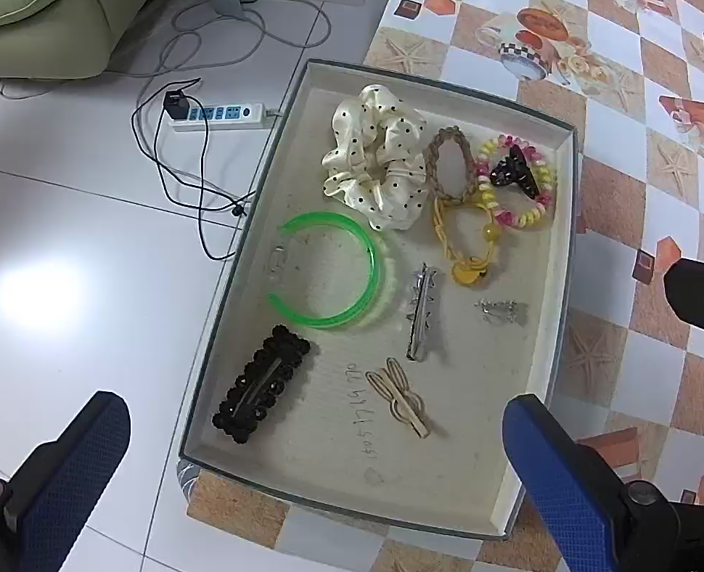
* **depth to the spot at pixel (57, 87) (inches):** 38.9
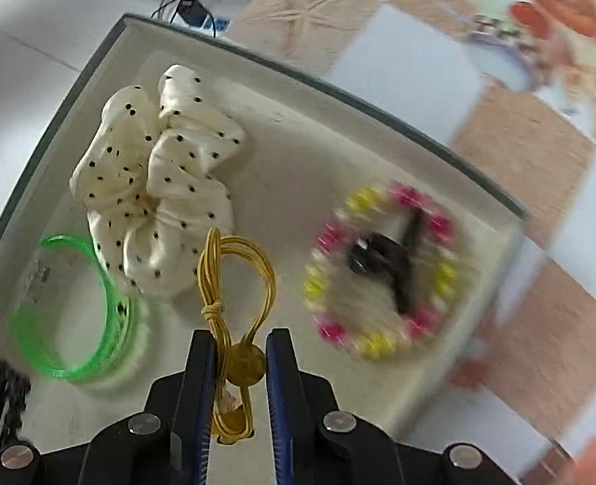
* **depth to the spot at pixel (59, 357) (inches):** 7.7
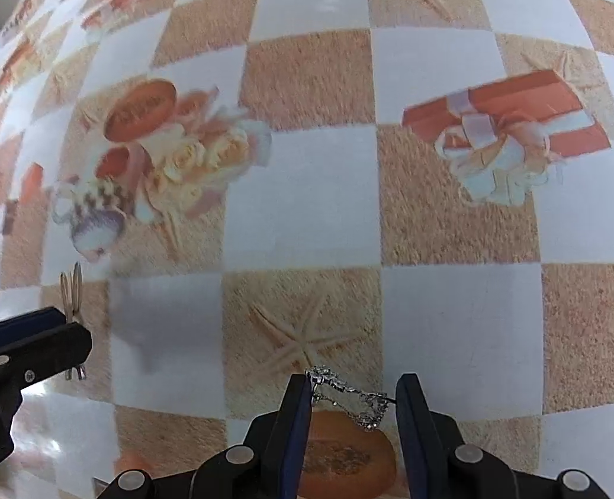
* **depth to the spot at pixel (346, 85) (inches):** 6.3
